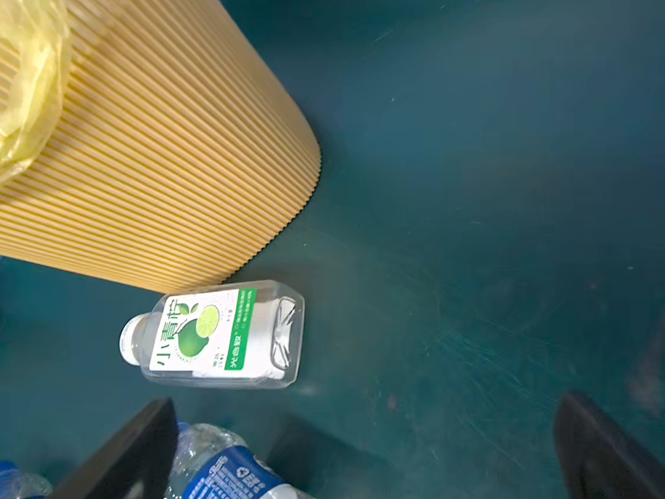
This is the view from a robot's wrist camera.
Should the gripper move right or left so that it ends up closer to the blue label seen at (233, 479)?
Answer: Left
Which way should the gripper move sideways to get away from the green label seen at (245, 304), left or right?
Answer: Right
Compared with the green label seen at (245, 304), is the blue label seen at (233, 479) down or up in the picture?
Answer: Down
